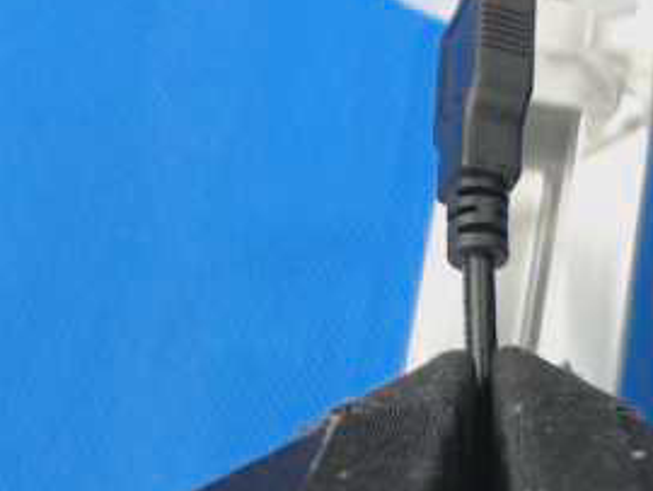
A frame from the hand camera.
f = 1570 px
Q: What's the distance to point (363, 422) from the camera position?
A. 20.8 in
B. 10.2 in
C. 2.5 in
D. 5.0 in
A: D
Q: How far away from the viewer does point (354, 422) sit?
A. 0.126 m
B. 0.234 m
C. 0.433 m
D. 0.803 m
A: A
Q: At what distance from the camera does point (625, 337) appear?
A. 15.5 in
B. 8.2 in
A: B
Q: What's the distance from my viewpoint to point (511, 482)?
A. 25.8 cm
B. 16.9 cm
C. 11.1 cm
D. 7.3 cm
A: C
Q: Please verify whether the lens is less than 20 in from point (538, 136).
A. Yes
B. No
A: A
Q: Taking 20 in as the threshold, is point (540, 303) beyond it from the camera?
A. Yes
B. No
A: B
